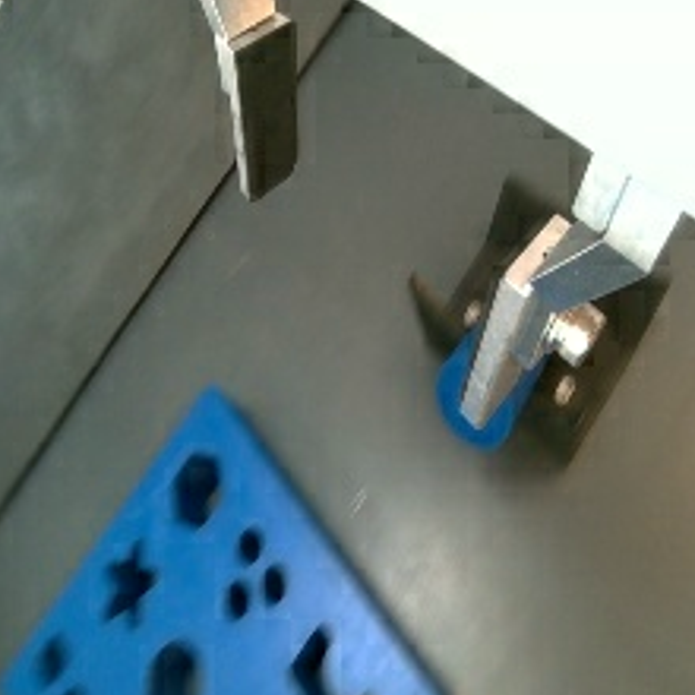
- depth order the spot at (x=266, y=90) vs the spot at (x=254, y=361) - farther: The spot at (x=254, y=361)
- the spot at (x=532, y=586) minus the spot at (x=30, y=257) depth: -5.1 inches
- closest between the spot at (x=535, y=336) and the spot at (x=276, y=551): The spot at (x=535, y=336)
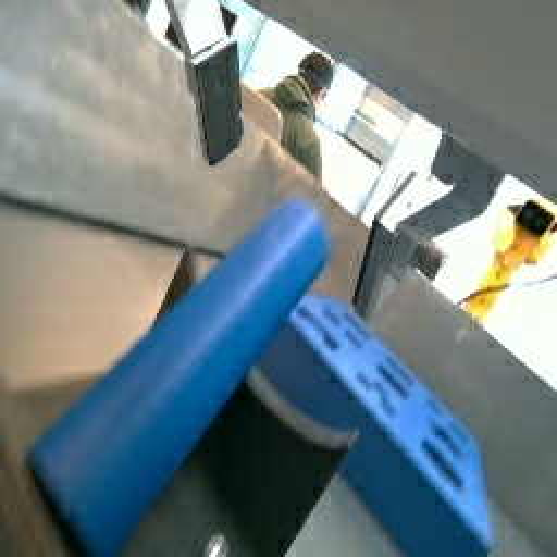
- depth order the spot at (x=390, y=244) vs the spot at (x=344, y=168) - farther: The spot at (x=344, y=168)
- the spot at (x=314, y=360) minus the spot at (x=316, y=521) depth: 3.0 inches
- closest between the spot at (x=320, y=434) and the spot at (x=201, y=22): The spot at (x=201, y=22)
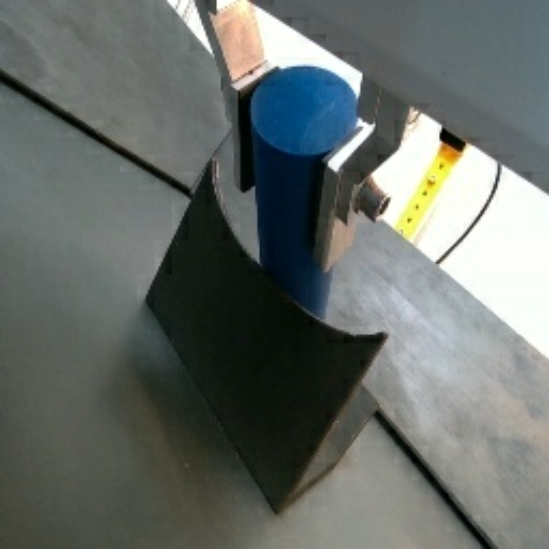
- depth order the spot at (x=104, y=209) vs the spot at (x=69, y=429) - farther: The spot at (x=104, y=209)
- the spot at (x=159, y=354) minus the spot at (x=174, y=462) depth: 1.7 inches
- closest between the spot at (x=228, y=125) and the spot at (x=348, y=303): The spot at (x=348, y=303)
